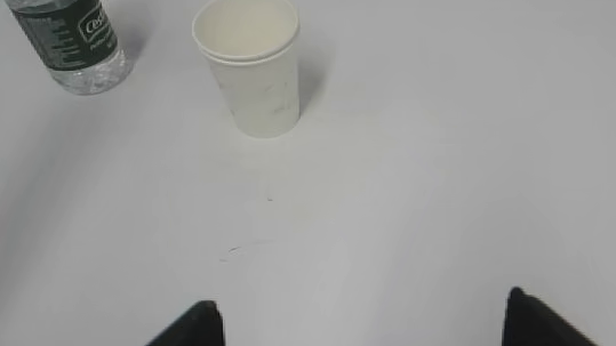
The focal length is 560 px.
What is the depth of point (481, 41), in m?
0.518
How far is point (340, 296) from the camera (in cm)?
37.0
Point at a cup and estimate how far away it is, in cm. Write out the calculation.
Pixel: (245, 31)
Edge pixels: (209, 64), (296, 64)
Apparent size = 296 − 209 = 87 px
Actual size ≈ 5.9 cm
Depth = focal length × actual size / apparent size = 560 × 5.9 / 87 = 38.0 cm
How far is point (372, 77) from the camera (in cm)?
49.1
